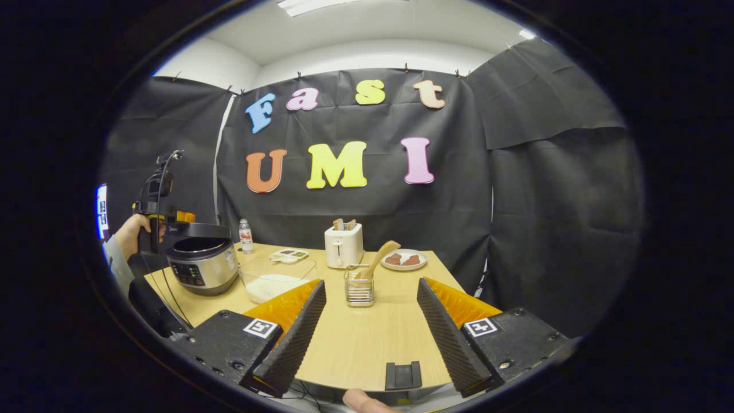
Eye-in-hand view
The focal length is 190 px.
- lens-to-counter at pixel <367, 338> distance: 31 cm.
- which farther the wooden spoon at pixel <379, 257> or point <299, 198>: Point <299, 198>.
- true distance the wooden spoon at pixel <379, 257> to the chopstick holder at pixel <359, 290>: 11 cm.
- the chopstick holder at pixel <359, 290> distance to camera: 44 cm.
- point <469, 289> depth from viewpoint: 102 cm.
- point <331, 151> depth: 105 cm.
